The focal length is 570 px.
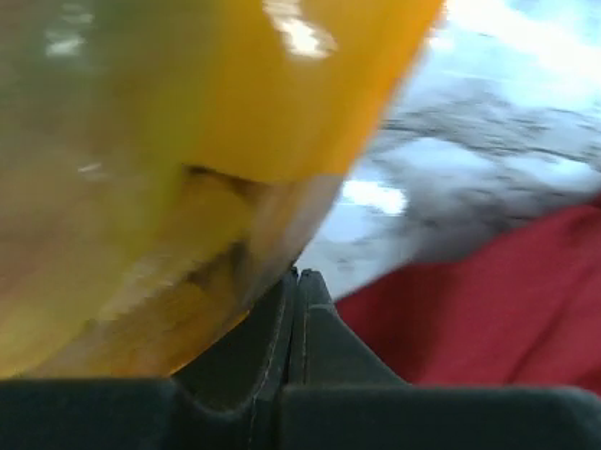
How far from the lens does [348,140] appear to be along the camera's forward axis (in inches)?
5.50

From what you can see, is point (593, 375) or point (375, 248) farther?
point (593, 375)

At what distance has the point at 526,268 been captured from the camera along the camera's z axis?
0.165m

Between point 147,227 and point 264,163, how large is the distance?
0.035 meters

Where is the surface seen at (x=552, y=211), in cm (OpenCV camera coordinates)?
(7.6, -0.4, 16.5)

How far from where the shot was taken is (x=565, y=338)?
0.188 metres

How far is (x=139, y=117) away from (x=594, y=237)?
0.425 ft

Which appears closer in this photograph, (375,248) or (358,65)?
(358,65)

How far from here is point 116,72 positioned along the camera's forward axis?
131 millimetres

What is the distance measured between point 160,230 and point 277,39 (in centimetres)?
5.7

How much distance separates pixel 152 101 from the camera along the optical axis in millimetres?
135

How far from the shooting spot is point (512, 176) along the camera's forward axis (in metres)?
0.158

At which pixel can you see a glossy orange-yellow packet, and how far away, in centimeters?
(291,32), 12.9 centimeters

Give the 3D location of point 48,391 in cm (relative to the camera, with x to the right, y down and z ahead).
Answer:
(-1.5, 1.0, 3.5)

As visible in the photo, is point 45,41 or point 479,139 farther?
point 479,139

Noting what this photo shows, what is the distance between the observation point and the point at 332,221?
0.534 ft

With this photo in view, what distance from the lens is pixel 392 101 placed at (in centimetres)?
14.2

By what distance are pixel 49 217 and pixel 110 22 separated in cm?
5.1
